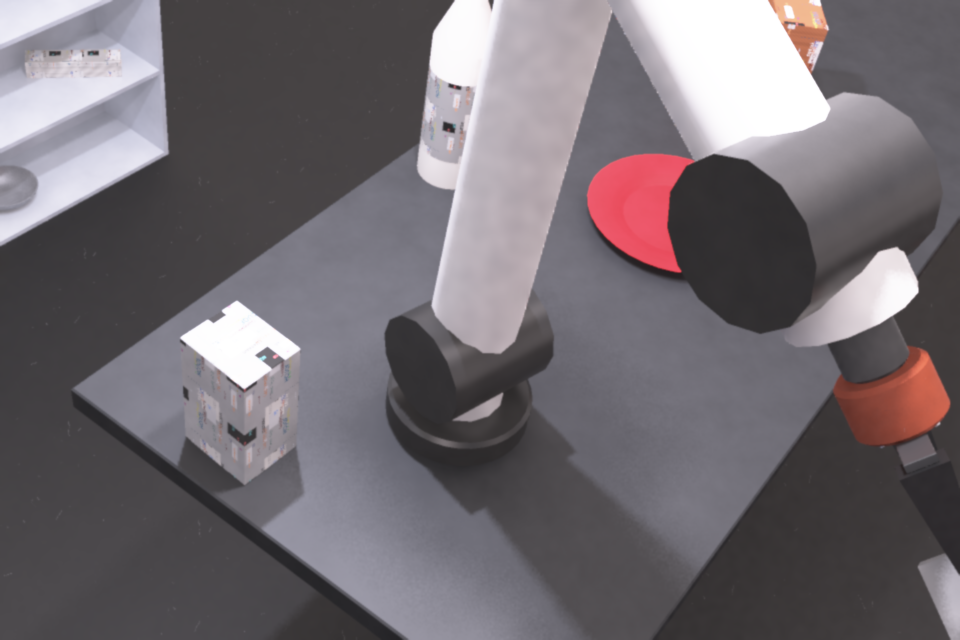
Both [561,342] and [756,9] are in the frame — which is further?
[561,342]

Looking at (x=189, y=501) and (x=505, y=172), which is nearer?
(x=505, y=172)

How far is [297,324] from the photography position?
1298 mm

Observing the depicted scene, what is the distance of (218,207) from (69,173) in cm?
31.0

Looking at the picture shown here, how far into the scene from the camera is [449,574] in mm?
1111

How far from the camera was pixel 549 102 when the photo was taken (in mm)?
907

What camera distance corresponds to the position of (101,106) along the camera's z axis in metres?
2.652

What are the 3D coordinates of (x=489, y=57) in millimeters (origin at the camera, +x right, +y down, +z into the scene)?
(7, -193, 910)

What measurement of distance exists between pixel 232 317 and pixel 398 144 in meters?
1.680

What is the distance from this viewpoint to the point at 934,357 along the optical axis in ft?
8.176

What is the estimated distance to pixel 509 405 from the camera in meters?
1.213

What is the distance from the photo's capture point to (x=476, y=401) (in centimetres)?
114.0

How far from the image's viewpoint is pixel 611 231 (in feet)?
4.751

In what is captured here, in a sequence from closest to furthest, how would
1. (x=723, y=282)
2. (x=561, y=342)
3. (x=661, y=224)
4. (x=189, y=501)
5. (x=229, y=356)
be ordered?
(x=723, y=282)
(x=229, y=356)
(x=561, y=342)
(x=661, y=224)
(x=189, y=501)

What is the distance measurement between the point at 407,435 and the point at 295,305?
0.219 metres

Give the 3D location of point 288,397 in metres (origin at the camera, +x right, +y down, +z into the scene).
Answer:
(-0.173, 0.070, 1.121)

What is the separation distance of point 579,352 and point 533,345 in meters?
0.182

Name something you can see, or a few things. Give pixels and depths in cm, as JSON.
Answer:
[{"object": "box", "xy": [240, 391], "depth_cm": 105.6}]
